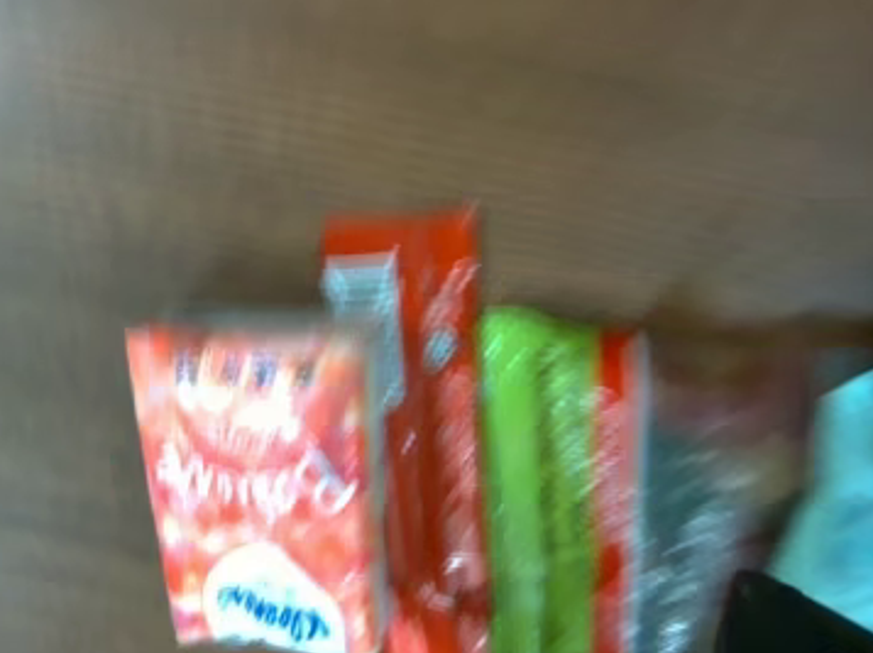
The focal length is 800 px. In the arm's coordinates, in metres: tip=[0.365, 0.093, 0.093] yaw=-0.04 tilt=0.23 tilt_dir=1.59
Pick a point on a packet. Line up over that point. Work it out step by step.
Packet: pixel (250, 392)
Going straight down, the gripper lands at: (342, 429)
Gap right in the image ≈ -0.018 m
Gap up in the image ≈ 0.006 m
Image right, in the arm's axes = (cos(yaw), sin(yaw)) = (cos(-0.04), sin(-0.04)) = (0.999, -0.040)
Image up, in the arm's axes = (-sin(yaw), cos(yaw)) = (0.040, 0.999)
Move = gap right × image right + gap up × image up = -0.018 × (0.999, -0.040) + 0.006 × (0.040, 0.999) = (-0.018, 0.007) m
New position = tip + move = (0.365, 0.093) + (-0.018, 0.007) = (0.347, 0.100) m
Distance to move = √((-0.018)² + 0.007²) = 0.019 m
Already lined up (within 0.02 m)? 0.019 < 0.02, so yes
